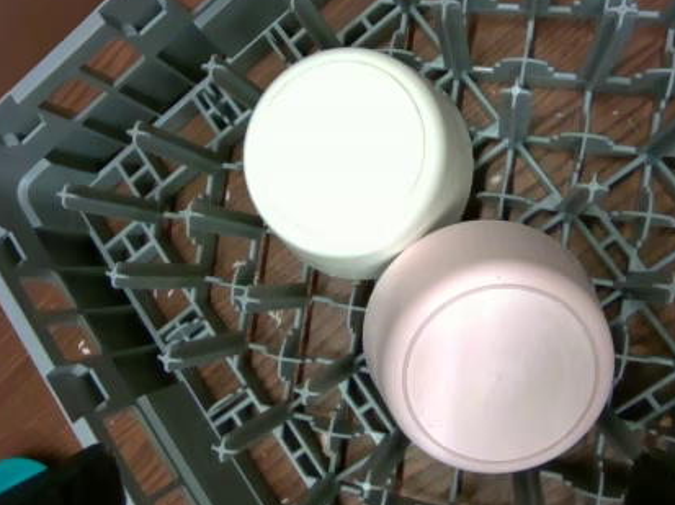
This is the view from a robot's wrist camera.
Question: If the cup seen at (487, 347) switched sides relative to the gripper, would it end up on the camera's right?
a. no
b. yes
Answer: a

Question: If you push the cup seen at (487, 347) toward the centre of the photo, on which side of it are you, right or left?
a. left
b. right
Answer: b

